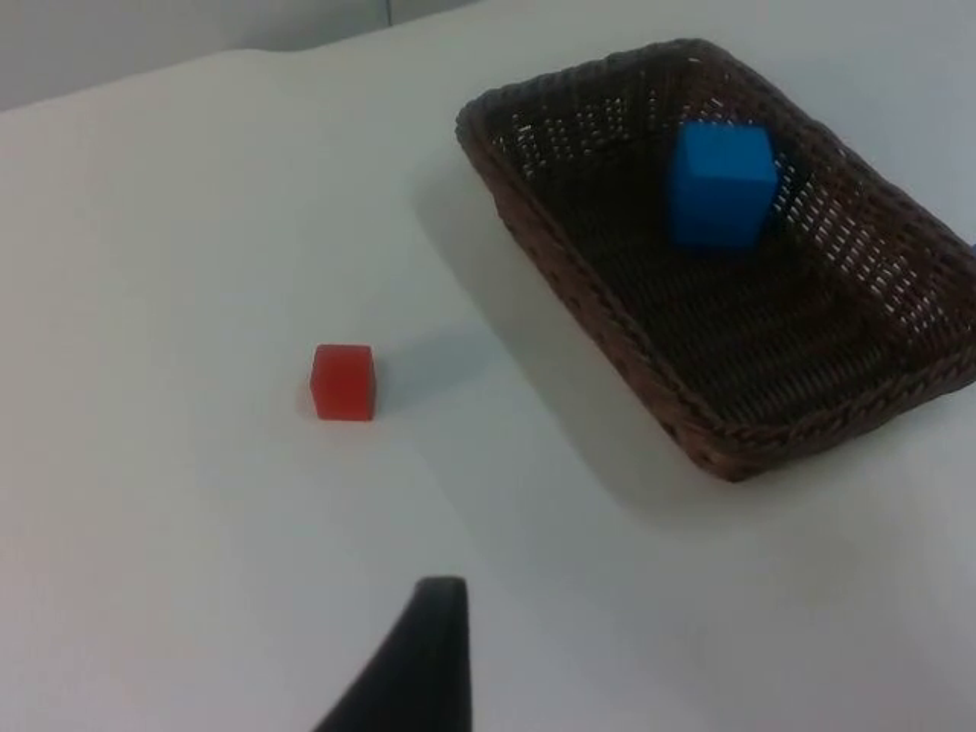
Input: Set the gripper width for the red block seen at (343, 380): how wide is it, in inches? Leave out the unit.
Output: 1.2
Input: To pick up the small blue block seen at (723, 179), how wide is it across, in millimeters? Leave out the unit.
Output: 61
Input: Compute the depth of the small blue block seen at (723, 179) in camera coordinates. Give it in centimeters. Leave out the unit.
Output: 51.9
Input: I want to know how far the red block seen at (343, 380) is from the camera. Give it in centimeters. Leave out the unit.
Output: 47.1
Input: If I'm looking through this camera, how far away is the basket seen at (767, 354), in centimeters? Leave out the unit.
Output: 50.7
